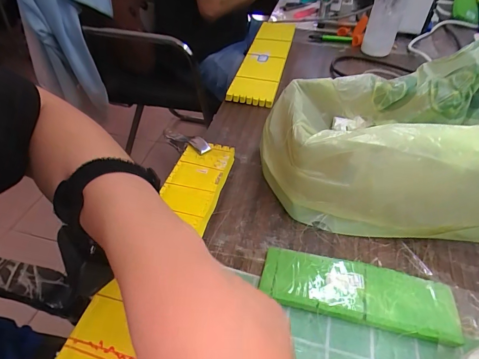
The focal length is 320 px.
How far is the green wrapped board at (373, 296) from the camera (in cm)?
30.7
